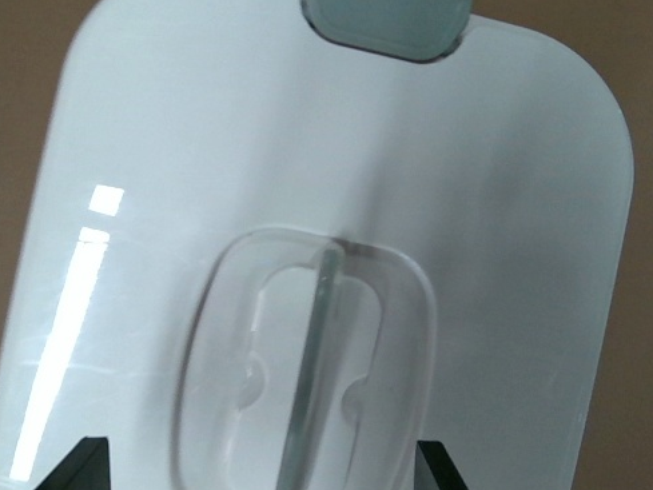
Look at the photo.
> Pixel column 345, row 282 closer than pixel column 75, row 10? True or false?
True.
